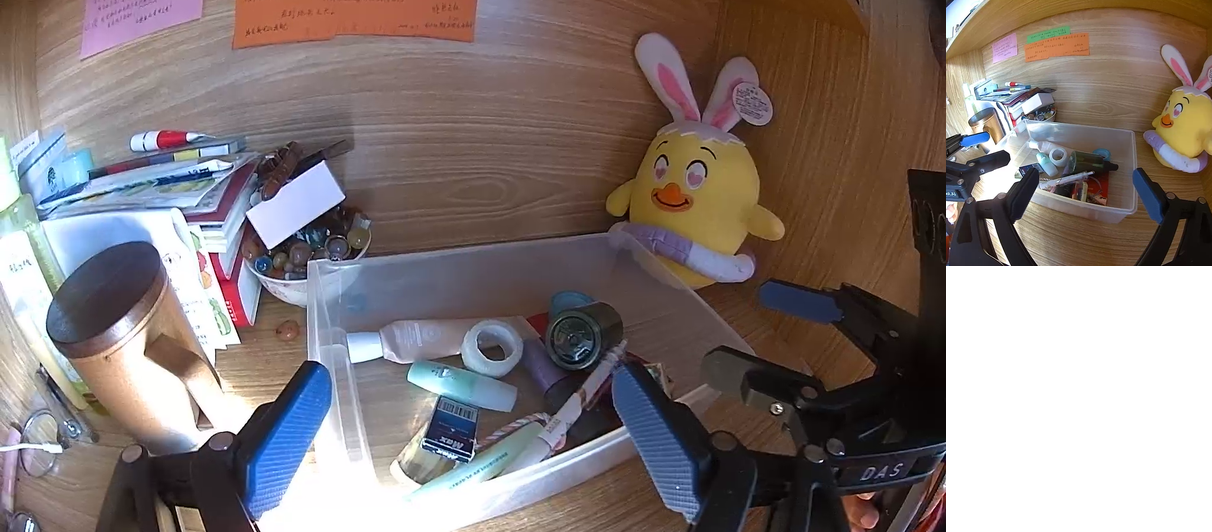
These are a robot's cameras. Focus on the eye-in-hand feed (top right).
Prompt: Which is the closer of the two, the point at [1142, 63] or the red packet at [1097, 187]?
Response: The red packet at [1097, 187]

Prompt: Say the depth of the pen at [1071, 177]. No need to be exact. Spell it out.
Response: Eight inches

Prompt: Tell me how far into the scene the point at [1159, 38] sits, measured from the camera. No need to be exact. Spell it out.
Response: Seven inches

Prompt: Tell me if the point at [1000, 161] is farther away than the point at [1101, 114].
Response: No

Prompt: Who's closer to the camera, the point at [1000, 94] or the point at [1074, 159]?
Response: The point at [1074, 159]

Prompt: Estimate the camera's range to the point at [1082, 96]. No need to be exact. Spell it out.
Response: Fourteen inches

